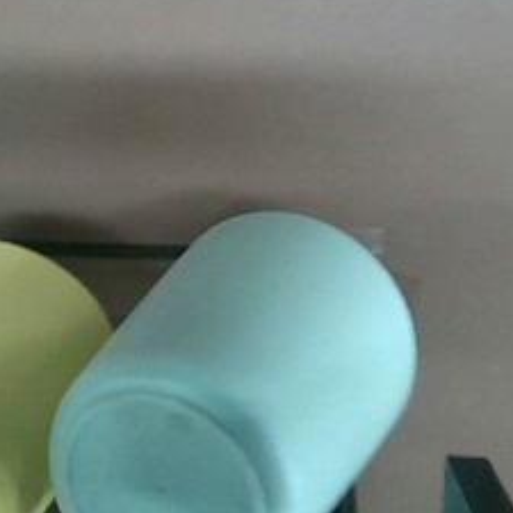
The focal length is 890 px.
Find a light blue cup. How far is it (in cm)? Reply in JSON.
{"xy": [231, 411], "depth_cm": 17.9}
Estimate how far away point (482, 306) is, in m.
0.34
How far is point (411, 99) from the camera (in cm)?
32.2
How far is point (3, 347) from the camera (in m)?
0.23
